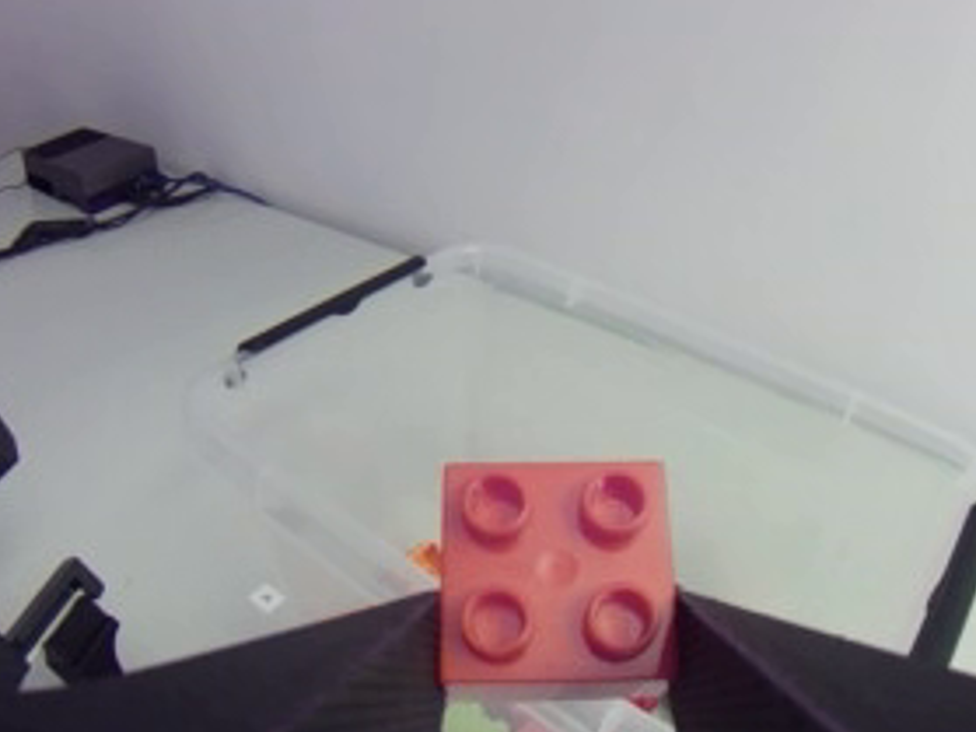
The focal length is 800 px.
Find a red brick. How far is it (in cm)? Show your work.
Position in the image: (557, 569)
Endpoints: (439, 579), (673, 579)
Size in pixels = 673 − 439 = 234 px
Real size ≈ 2.9 cm
Distance from the camera = focal length × real size ÷ size in pixels = 800 × 2.9 ÷ 234 = 9.9 cm
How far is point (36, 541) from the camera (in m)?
0.44
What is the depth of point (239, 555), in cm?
45.2
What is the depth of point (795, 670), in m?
0.06
